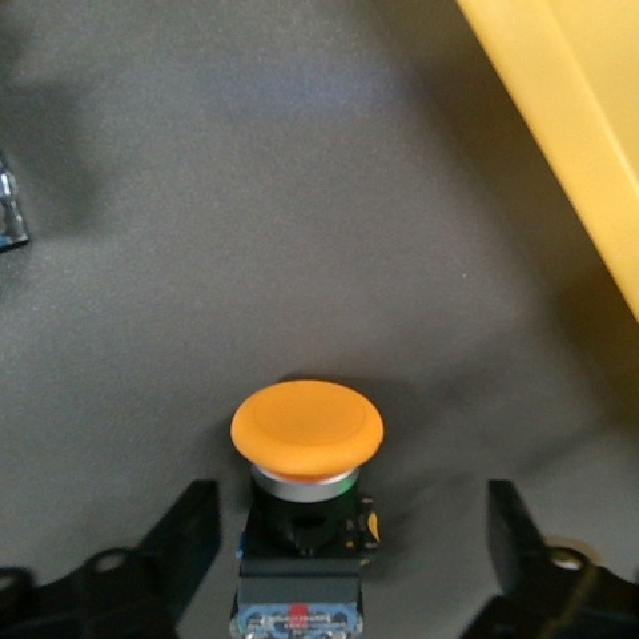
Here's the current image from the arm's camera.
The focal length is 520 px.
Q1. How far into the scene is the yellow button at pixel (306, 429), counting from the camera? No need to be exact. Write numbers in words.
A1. five inches

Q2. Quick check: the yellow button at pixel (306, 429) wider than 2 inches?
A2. no

